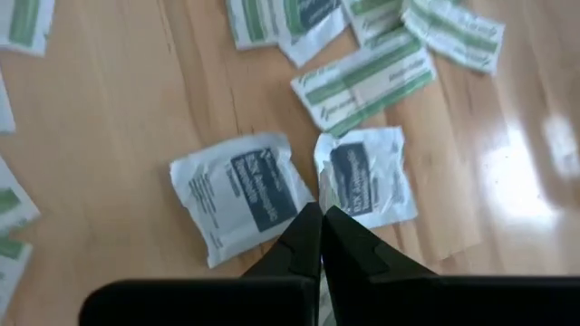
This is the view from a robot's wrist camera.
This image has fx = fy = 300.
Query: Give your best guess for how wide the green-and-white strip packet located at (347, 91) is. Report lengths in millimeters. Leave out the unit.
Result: 33
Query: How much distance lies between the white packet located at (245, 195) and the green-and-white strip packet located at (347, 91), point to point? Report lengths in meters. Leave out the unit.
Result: 0.075
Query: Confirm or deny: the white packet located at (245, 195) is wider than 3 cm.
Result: Yes
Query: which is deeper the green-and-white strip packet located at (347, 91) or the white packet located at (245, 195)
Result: green-and-white strip packet
